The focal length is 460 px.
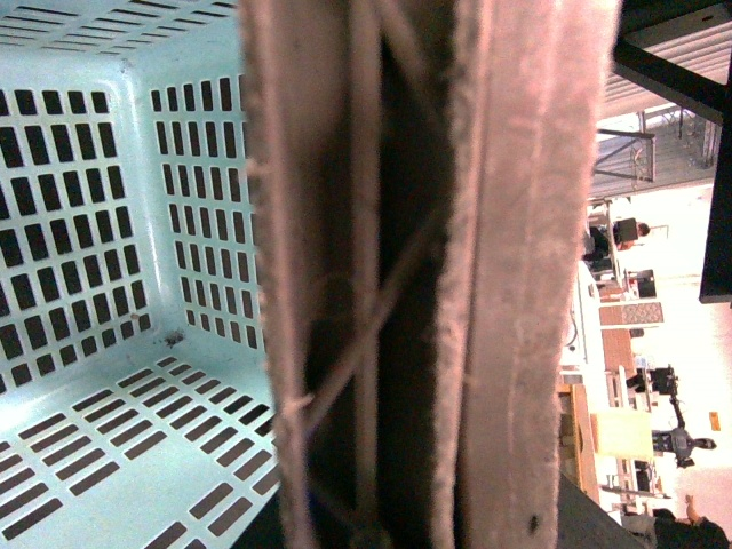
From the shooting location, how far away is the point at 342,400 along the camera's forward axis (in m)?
0.056

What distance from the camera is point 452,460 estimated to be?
54 millimetres

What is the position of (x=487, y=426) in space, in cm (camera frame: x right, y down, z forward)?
(1.5, 1.7, 5.4)

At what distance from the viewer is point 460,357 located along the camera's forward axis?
5.1cm

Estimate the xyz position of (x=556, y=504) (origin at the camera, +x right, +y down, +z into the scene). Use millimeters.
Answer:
(25, 29, 59)

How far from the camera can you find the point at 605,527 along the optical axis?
0.191ft

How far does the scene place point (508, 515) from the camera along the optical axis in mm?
61

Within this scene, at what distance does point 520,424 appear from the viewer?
55mm

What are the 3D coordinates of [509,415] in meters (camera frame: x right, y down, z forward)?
(0.017, 0.016, 0.055)

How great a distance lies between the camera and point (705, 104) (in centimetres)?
53.0

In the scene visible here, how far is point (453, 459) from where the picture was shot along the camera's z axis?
0.054m

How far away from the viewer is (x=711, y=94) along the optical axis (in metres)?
0.530
